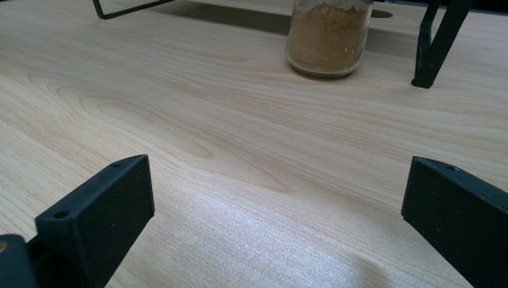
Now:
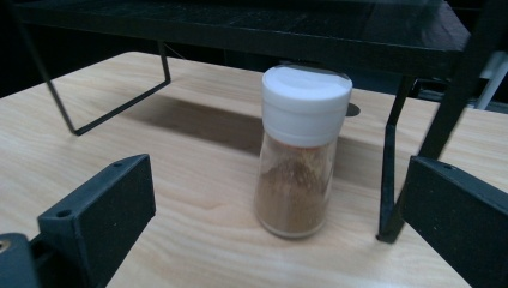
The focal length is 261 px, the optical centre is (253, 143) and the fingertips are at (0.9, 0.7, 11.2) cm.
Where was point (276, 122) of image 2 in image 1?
out of view
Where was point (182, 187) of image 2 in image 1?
[210, 50]
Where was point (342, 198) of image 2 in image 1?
[375, 61]
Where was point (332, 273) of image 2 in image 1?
[366, 100]
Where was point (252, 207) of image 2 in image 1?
[282, 60]
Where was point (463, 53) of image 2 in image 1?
out of view
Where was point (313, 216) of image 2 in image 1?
[349, 43]
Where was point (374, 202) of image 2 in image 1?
[409, 65]
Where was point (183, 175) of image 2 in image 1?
[212, 43]
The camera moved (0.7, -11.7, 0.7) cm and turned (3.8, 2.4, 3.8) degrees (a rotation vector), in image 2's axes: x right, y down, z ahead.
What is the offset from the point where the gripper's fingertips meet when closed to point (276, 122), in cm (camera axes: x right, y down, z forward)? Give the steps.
In image 1: out of view, so can't triangulate
Depth by eye ~ 20.4 cm
Right of the camera = (x - centre x) * depth / focal length = (276 - 253) * 20.4 / 261 = 1.8 cm
Down from the camera = (y - centre y) * depth / focal length = (122 - 143) * 20.4 / 261 = -1.6 cm
From the fingertips = (right, down, depth) - fingertips = (1.8, -1.6, 20.4) - (0.9, 0.7, 11.2) = (0.9, -2.3, 9.2) cm
Is that point where the fingertips would close? no
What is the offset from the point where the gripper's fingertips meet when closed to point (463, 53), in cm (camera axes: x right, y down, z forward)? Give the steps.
In image 1: out of view, so can't triangulate
Depth by eye ~ 16.3 cm
Right of the camera = (x - centre x) * depth / focal length = (463 - 253) * 16.3 / 261 = 13.1 cm
Down from the camera = (y - centre y) * depth / focal length = (53 - 143) * 16.3 / 261 = -5.6 cm
From the fingertips = (right, down, depth) - fingertips = (13.1, -5.6, 16.3) - (0.9, 0.7, 11.2) = (12.2, -6.3, 5.1) cm
Is that point where the fingertips would close? no
